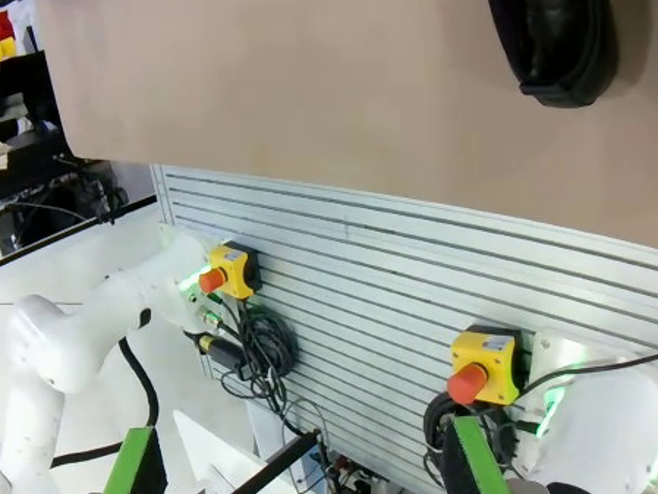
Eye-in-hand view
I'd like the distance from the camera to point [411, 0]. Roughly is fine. Around 0.41 m
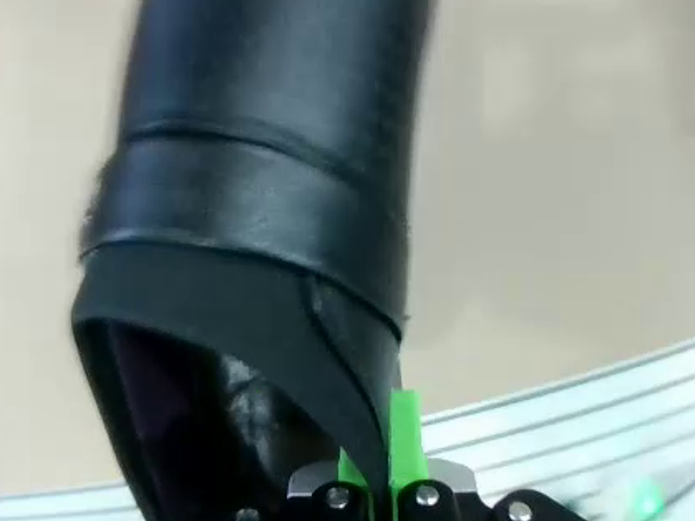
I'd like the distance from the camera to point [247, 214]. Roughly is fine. Around 0.10 m
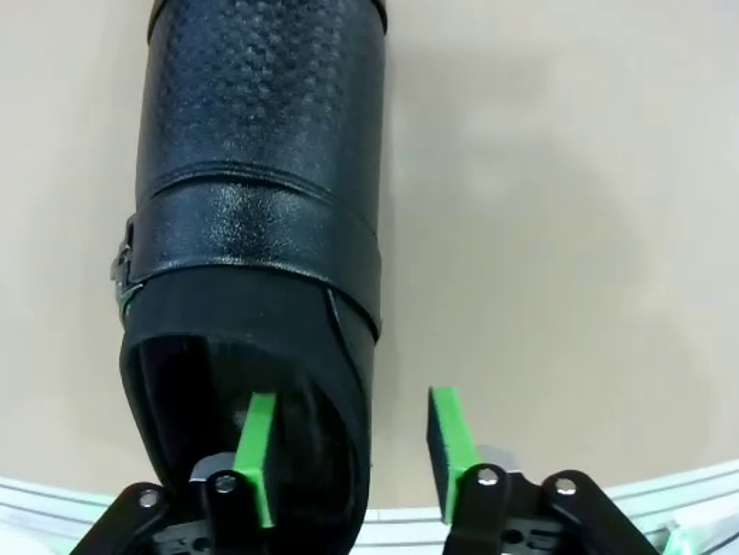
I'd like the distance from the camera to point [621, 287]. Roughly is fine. Around 0.21 m
